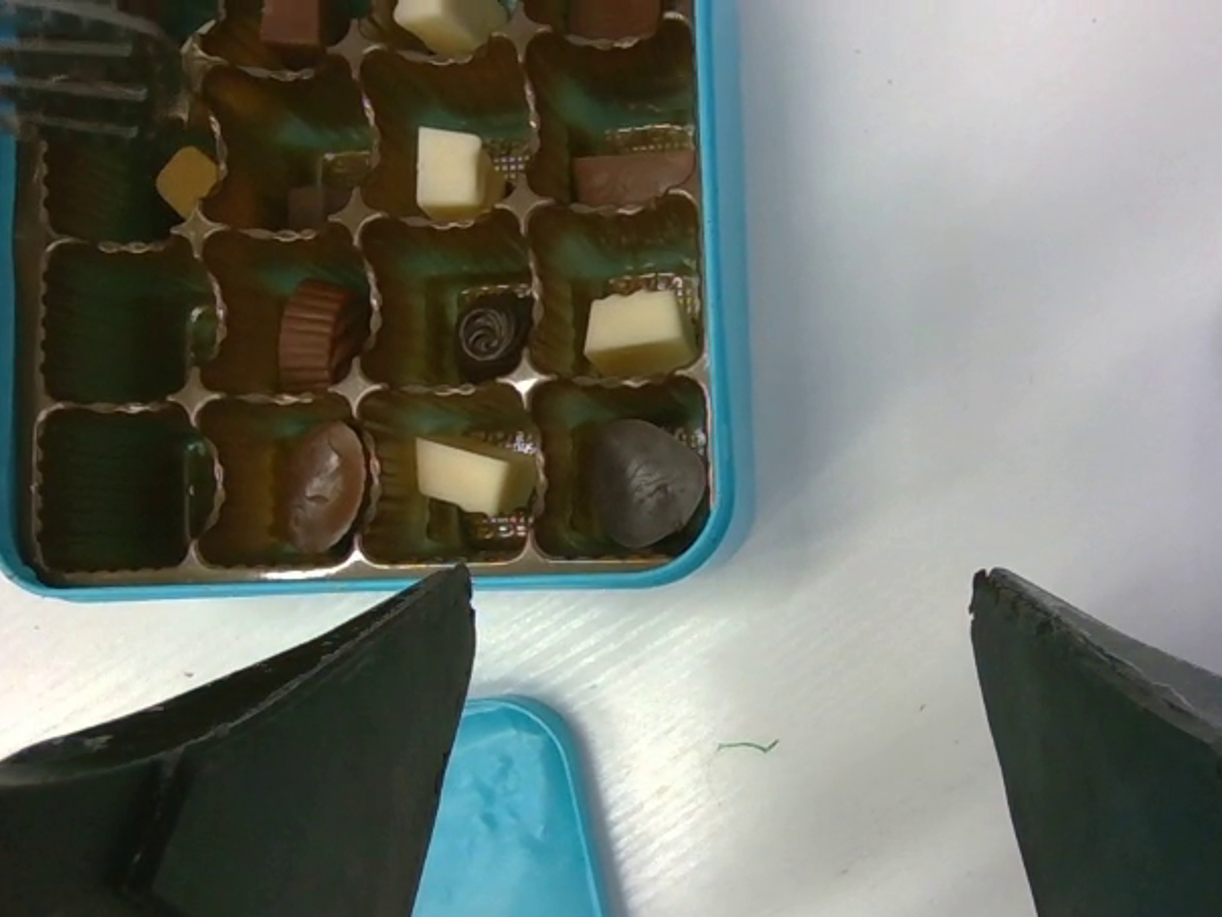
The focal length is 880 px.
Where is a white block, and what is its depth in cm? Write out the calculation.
Position in the image: (640, 343)
Endpoints: (634, 294), (643, 375)
Apparent size = sqrt((643 - 634)^2 + (375 - 294)^2) = 81 px
Real size ≈ 2.1 cm
Depth = focal length * real size / apparent size = 880 * 2.1 / 81 = 22.8 cm
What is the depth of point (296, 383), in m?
0.230
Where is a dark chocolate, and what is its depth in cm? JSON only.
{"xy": [646, 480], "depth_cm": 22.9}
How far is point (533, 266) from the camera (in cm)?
21.7
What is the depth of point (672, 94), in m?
0.228
